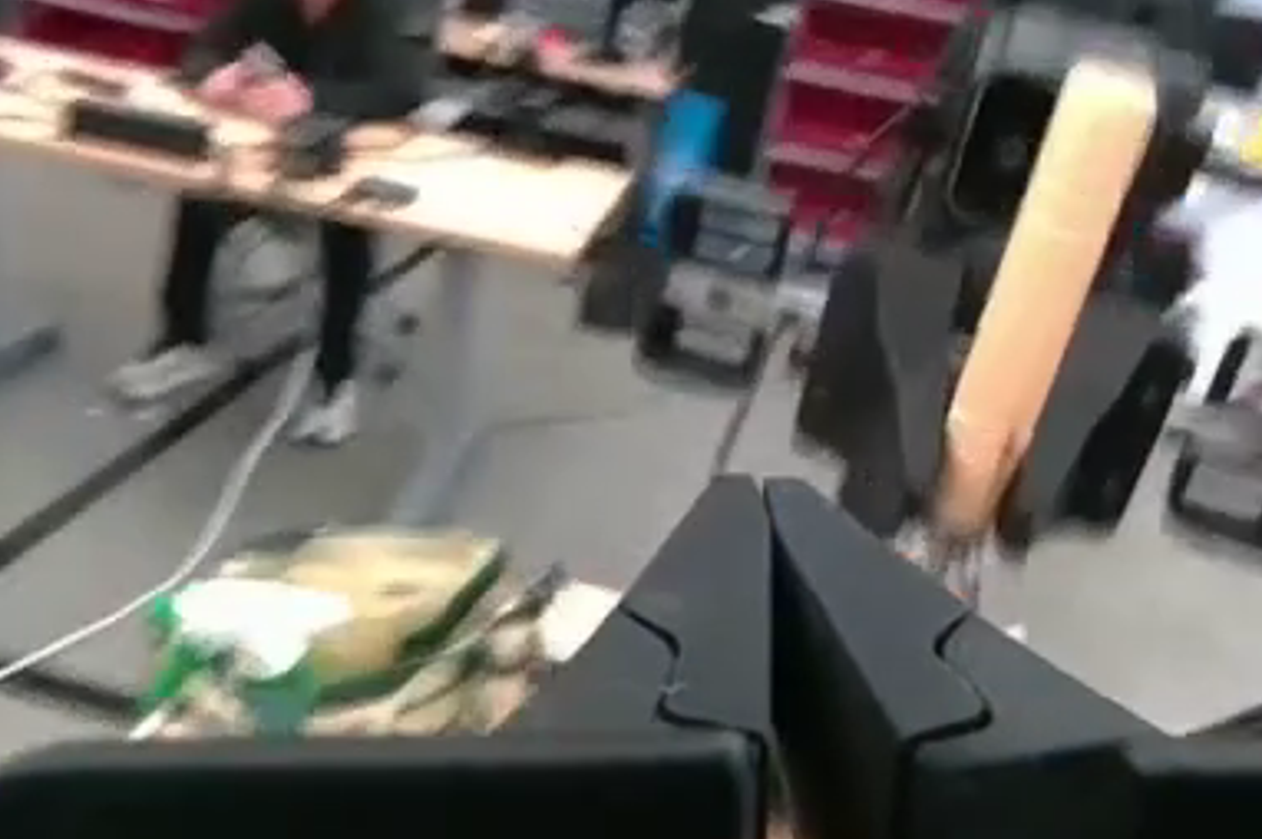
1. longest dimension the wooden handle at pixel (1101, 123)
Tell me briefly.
The estimated length of the wooden handle at pixel (1101, 123) is 9.3 cm.
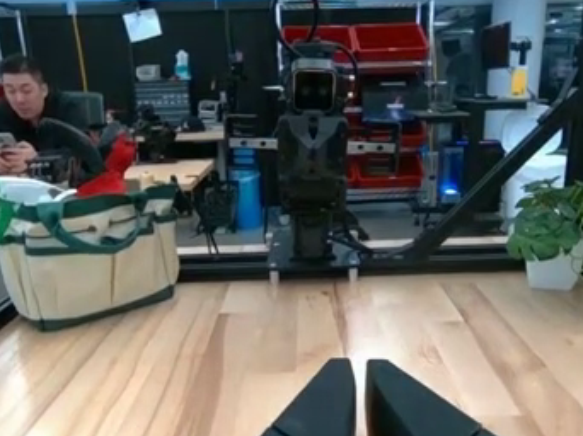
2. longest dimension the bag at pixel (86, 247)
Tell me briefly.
The estimated length of the bag at pixel (86, 247) is 19.5 cm.
